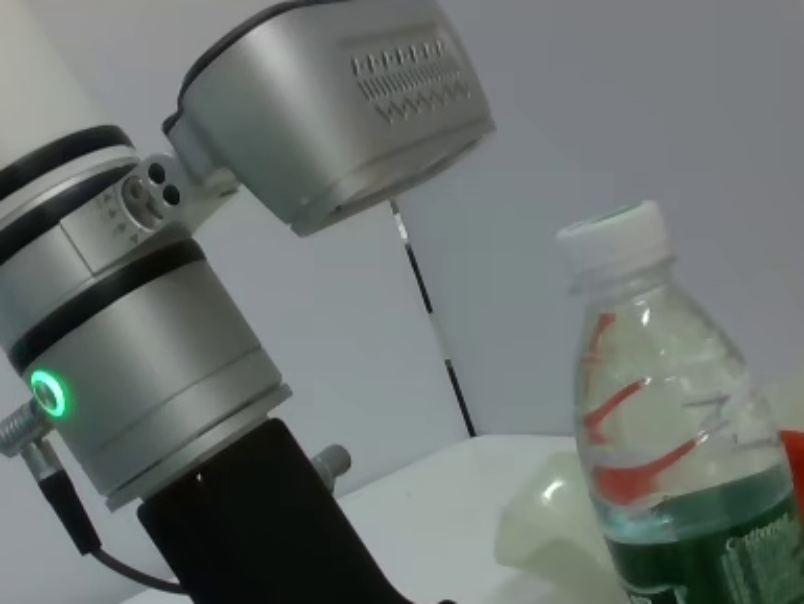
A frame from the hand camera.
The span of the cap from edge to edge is 0.018m.
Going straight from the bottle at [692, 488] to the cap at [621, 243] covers 0.075m.
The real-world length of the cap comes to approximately 0.029m.
